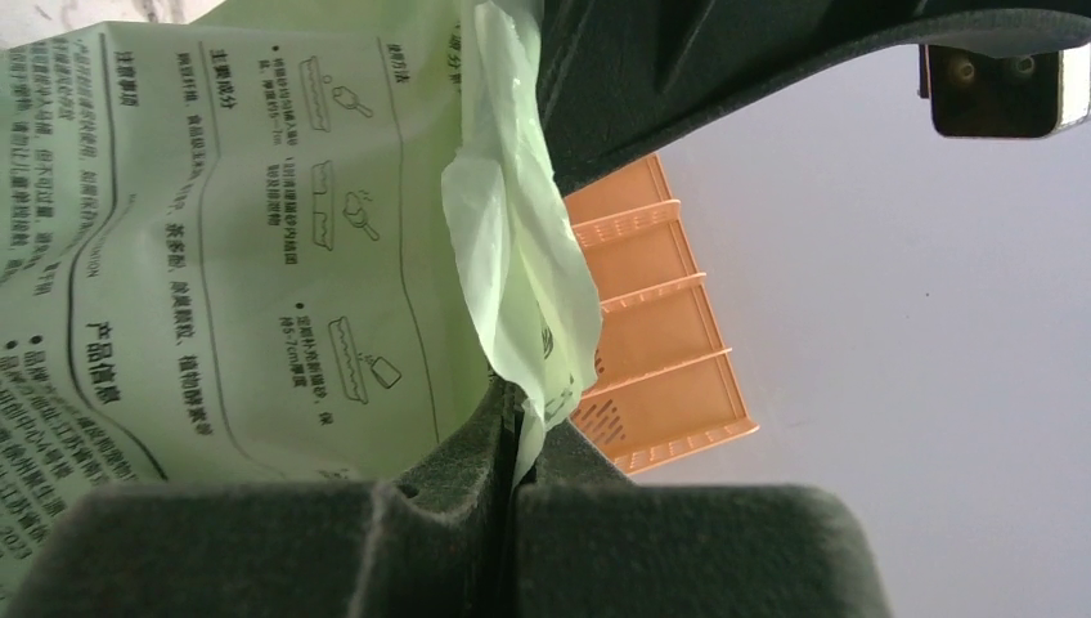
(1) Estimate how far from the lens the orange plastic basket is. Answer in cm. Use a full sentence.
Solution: From the viewpoint of this photo, the orange plastic basket is 63.3 cm away.
